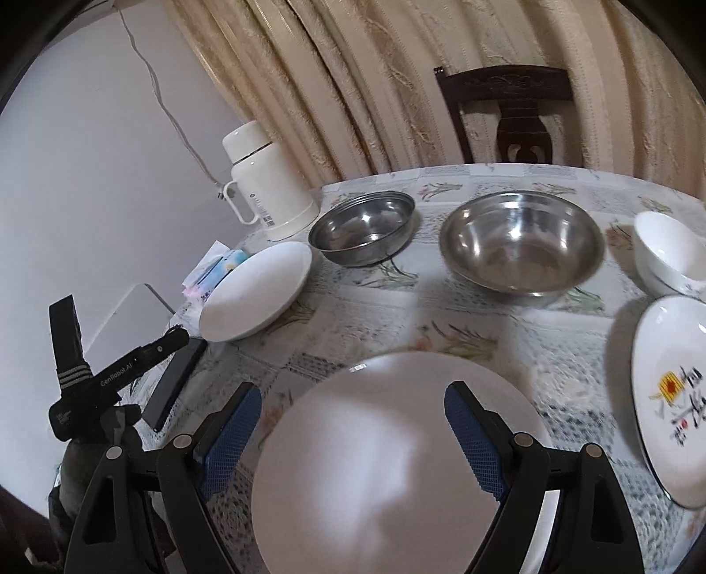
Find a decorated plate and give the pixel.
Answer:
(670,397)

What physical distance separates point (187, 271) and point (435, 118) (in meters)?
1.014

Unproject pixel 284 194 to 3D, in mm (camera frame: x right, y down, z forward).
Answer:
(-133, -218, 467)

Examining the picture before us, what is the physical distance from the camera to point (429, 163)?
74.7cm

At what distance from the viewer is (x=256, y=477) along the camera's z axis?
16.6cm

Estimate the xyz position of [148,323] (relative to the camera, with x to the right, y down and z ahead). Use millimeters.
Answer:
(-763, 48, 795)

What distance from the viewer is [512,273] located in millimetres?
239

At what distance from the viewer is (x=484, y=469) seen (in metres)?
0.068

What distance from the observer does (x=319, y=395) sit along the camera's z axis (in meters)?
0.202

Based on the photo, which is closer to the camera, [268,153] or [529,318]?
[529,318]

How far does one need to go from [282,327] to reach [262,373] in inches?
2.56

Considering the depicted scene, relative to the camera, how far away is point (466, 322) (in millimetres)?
228

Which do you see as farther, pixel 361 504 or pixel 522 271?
pixel 522 271

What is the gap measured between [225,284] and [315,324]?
222 millimetres

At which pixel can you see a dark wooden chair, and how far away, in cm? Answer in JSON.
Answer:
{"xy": [516, 115], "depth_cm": 46.5}

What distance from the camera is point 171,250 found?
2.746 feet

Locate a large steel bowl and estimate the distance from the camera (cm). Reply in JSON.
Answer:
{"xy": [522, 241], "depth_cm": 24.2}

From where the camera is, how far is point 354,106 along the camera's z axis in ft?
2.090

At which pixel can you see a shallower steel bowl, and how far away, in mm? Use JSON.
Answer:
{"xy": [364, 228], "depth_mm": 381}

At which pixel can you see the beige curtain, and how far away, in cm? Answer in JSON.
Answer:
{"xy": [353, 79], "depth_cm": 57.1}

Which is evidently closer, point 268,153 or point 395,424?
point 395,424

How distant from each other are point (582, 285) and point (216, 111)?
4.218 ft

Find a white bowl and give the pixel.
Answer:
(668, 251)
